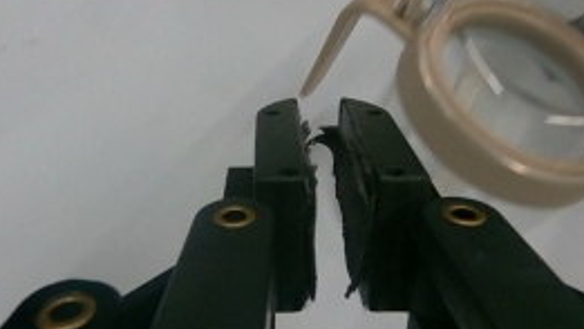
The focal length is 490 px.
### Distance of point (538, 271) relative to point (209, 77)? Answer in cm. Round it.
~21 cm

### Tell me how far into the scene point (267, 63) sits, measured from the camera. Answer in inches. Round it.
~11 in

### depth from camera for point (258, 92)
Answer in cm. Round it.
~26 cm

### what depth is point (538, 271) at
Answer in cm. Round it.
~6 cm

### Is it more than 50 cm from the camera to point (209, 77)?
no

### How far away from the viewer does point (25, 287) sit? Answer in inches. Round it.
~7 in

